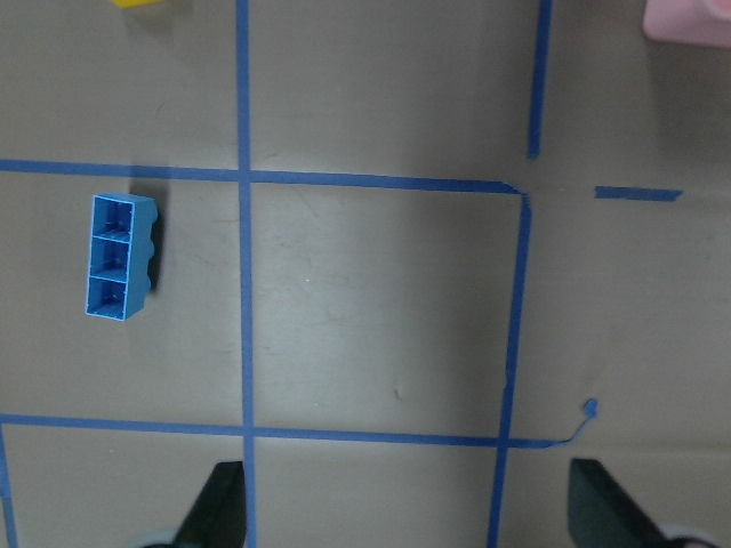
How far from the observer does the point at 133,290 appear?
397 millimetres

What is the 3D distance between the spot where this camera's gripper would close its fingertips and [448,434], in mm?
313

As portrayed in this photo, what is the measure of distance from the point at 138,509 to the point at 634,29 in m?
0.562

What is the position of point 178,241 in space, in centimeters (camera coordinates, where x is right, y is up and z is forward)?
(-14.9, 2.5, 41.0)

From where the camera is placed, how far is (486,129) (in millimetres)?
394

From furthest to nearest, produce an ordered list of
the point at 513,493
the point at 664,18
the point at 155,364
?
the point at 513,493 > the point at 155,364 > the point at 664,18

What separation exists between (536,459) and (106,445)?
373 mm

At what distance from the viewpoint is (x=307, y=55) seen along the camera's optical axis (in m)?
0.379

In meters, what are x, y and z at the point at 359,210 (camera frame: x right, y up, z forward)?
(-0.009, 0.048, 0.407)

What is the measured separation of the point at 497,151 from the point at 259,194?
0.183 meters

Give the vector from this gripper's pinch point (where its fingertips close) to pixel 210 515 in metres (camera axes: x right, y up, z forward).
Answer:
(-0.047, 0.005, -0.044)

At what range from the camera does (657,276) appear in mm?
426

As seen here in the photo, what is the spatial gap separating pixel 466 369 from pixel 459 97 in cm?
21.7

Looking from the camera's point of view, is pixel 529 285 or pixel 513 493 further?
pixel 513 493

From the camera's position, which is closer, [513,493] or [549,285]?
[549,285]

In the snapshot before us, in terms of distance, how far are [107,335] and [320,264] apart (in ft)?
0.600

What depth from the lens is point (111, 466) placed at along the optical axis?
45.9cm

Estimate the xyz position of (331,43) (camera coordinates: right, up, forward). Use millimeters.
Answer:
(-28, 164, 377)

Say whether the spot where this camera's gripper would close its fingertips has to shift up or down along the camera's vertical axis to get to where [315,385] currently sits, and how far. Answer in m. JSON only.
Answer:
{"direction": "down", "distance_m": 0.036}

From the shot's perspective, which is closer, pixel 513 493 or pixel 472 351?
pixel 472 351

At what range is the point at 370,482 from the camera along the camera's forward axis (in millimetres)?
468

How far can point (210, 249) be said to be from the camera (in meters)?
0.412

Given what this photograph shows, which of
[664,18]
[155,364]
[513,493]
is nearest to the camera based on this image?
[664,18]

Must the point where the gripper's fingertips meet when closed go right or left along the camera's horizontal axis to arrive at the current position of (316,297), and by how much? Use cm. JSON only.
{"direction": "left", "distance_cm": 5.5}

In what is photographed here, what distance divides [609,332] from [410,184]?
20.7cm

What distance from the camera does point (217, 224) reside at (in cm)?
40.8

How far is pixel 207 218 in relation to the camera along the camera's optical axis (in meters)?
0.406
